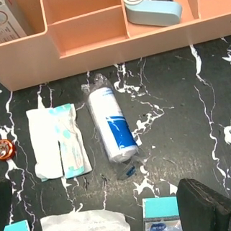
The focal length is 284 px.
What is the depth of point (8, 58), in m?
0.30
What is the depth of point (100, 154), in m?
0.33
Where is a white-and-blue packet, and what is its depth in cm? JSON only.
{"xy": [59, 140], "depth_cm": 33.3}
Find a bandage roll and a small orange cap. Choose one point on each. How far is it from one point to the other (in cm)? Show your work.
Bandage roll: at (112, 124), depth ≈ 30.3 cm
Small orange cap: at (4, 150), depth ≈ 33.8 cm
Offset across the image ≈ 13.2 cm
Depth offset = 33.8 - 30.3 = 3.5 cm
Total distance = √(offset across the image² + depth offset²) = √(13.2² + 3.5²) = 13.7 cm
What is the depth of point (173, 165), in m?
0.32
